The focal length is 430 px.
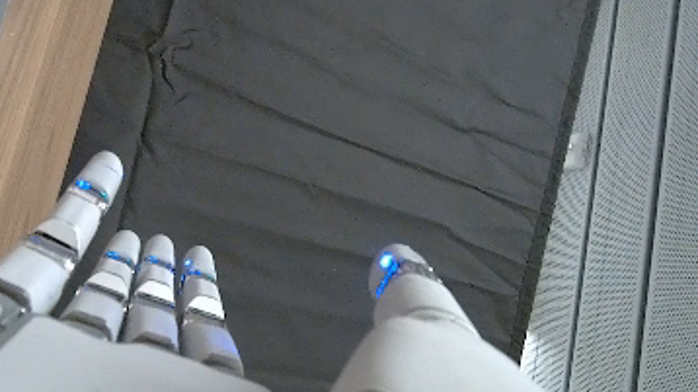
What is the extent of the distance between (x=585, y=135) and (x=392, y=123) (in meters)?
1.349

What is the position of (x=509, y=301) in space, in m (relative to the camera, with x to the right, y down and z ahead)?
(0.286, 0.189, 0.910)

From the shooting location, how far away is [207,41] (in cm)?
65.1

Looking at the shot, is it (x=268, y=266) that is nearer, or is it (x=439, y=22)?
(x=268, y=266)

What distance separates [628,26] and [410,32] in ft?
4.547

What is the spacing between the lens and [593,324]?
1.656m

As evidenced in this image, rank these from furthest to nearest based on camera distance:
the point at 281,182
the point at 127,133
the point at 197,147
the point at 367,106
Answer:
the point at 367,106 → the point at 281,182 → the point at 197,147 → the point at 127,133

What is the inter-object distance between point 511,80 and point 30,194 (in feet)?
2.788

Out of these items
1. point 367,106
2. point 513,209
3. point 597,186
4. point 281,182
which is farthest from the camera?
point 597,186

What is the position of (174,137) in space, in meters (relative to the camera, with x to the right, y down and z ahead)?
(-0.258, -0.081, 0.606)

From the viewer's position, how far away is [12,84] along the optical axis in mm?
261

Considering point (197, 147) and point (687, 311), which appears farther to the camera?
point (687, 311)

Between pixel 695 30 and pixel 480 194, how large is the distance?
121.9 centimetres

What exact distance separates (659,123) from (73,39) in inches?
70.41

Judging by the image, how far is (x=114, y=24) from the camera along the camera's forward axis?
0.571m

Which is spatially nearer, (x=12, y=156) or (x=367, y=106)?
(x=12, y=156)

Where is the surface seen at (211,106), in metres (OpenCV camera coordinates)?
(-0.212, -0.127, 0.644)

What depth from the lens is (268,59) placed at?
0.706m

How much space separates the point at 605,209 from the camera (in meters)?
1.758

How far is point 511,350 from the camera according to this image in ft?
2.975

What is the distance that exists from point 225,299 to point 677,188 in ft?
4.853

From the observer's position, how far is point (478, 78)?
906 millimetres

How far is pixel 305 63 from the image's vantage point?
74.5cm
